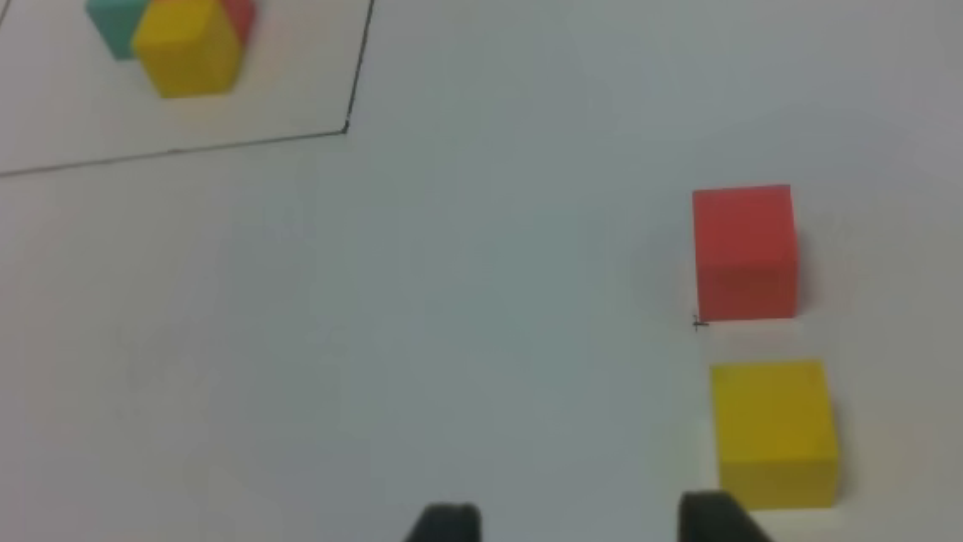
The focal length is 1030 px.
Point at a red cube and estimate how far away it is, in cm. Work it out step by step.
Position in the image: (745, 249)
Edge pixels: (743, 186), (750, 320)
Apparent span = √((750 − 743)² + (320 − 186)²) = 134 px
Physical span ≈ 5.5 cm
Distance from the camera = focal length × physical span / apparent span = 1030 × 5.5 / 134 = 42.3 cm
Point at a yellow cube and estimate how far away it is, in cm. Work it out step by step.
Position in the image: (774, 432)
Edge pixels: (772, 363), (781, 508)
Apparent span = √((781 − 772)² + (508 − 363)²) = 145 px
Physical span ≈ 5.2 cm
Distance from the camera = focal length × physical span / apparent span = 1030 × 5.2 / 145 = 36.9 cm
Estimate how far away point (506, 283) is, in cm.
46.7
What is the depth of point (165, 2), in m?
0.58
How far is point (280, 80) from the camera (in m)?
0.59
